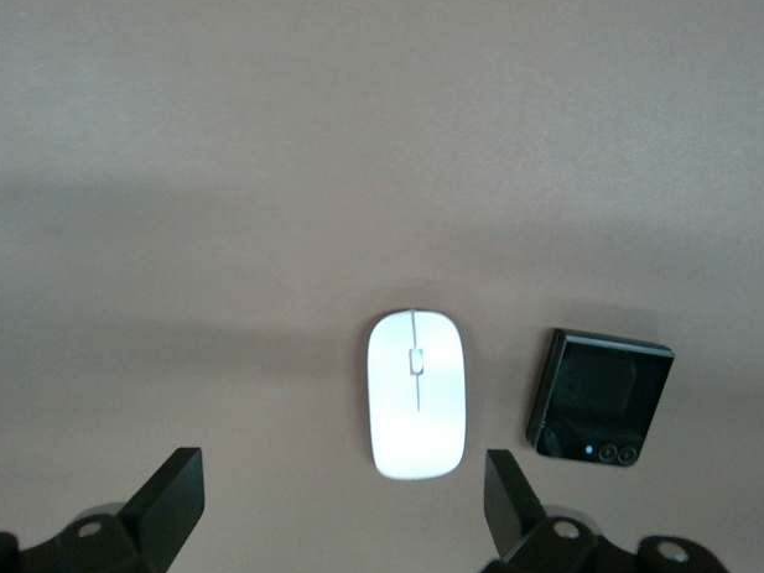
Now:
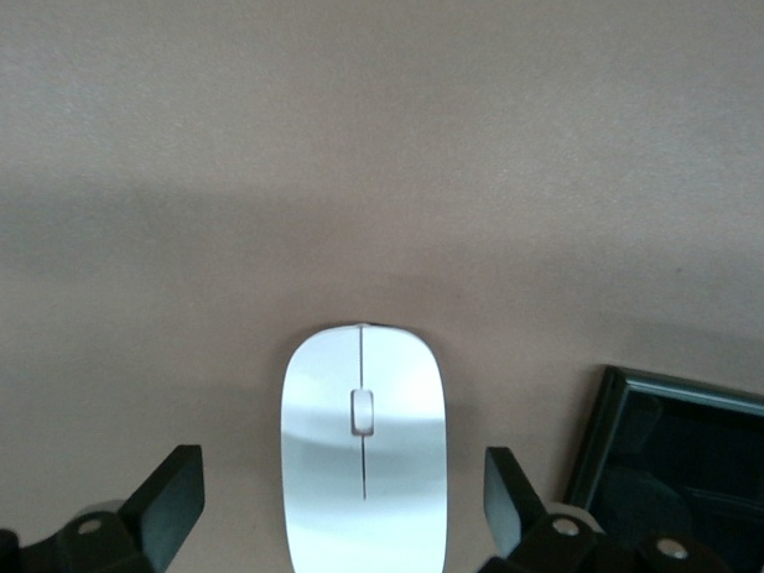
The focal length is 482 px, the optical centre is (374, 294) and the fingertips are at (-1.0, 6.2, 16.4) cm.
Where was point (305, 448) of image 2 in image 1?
[383, 384]
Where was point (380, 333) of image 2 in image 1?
[425, 315]
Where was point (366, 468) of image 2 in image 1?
[419, 393]
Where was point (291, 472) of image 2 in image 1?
[376, 397]
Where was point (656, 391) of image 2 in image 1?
[583, 341]
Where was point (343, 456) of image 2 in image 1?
[405, 387]
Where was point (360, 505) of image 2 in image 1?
[416, 415]
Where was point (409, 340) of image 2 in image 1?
[441, 318]
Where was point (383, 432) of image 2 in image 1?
[428, 373]
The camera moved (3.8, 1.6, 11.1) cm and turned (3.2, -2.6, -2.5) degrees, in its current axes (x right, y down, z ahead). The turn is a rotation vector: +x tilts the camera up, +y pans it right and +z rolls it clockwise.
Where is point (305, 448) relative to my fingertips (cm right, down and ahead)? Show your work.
In image 1: (383, 384)
Lens distortion: small
Without the rotation = (383, 384) rotated by (-3.2, 2.6, 2.5) degrees = (401, 413)
Parallax in x = 401 − 305 = 96 px
Pixels from centre = 401 − 374 = 27 px
Depth = (focal length × move right − pixels from centre × move ahead) ÷ parallax = (482 × 3.8 − 27 × 11.1) ÷ 96 = (1831.6 − 299.7) ÷ 96 = 1531.9 ÷ 96 = 16.0 cm
Right of the camera = (x − centre x) × depth ÷ focal length = (305 − 374) × 16.0 ÷ 482 = -2.3 cm
Down from the camera = (y − centre y) × depth ÷ focal length = (448 − 294) × 16.0 ÷ 482 = 5.1 cm
Offset = (right, down, depth) − fingertips = (-2.3, 5.1, 16.0) − (-1.0, 6.2, 16.4) = (-1.3, -1.1, -0.4) cm
Would closing now pinch that exact spot? maybe
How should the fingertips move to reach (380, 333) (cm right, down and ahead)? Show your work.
In image 1: (425, 315)
Lens distortion: small
Without the rotation = (425, 315) rotated by (-3.2, 2.6, 2.5) degrees = (446, 345)
Parallax in x = 446 − 380 = 66 px
Pixels from centre = 446 − 374 = 72 px
Depth = (focal length × move right − pixels from centre × move ahead) ÷ parallax = (482 × 3.8 − 72 × 11.1) ÷ 66 = (1831.6 − 799.2) ÷ 66 = 1032.4 ÷ 66 = 15.6 cm
Right of the camera = (x − centre x) × depth ÷ focal length = (380 − 374) × 15.6 ÷ 482 = 0.2 cm
Down from the camera = (y − centre y) × depth ÷ focal length = (333 − 294) × 15.6 ÷ 482 = 1.3 cm
Offset = (right, down, depth) − fingertips = (0.2, 1.3, 15.6) − (-1.0, 6.2, 16.4) = (1.2, -4.9, -0.8) cm
Would closing now pinch that exact spot? no
